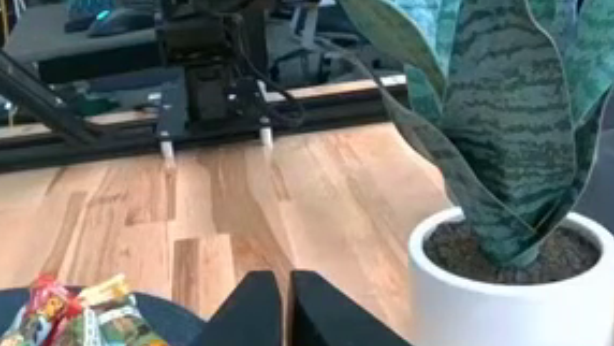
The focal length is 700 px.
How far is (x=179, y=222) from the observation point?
563 millimetres

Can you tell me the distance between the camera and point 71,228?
1.851 feet

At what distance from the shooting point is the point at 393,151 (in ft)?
2.228

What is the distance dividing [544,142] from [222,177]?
39.7 cm

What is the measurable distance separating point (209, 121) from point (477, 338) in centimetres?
47.6

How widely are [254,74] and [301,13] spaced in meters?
0.077

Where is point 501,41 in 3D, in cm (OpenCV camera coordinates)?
(6.7, -4.6, 25.9)

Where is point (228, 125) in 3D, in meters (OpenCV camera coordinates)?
(-0.086, -0.050, 0.736)

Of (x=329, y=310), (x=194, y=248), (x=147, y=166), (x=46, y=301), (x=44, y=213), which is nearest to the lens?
(x=329, y=310)

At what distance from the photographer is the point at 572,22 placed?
12.96 inches

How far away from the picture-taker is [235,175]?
0.651 meters

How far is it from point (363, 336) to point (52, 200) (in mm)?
601

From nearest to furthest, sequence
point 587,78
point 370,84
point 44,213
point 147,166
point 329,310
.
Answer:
point 329,310, point 587,78, point 44,213, point 147,166, point 370,84

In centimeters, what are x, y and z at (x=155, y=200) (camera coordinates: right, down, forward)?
(-13.7, 2.5, 61.0)

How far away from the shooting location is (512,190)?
313 mm

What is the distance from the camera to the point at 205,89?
72.7cm

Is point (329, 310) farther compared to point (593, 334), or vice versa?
point (593, 334)

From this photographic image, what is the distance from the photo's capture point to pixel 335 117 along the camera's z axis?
30.15 inches

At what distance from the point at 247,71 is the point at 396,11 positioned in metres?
0.466

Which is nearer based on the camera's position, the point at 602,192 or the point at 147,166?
the point at 602,192

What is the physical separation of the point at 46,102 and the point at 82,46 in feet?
1.313

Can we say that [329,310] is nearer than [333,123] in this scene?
Yes

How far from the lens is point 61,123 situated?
2.397 ft
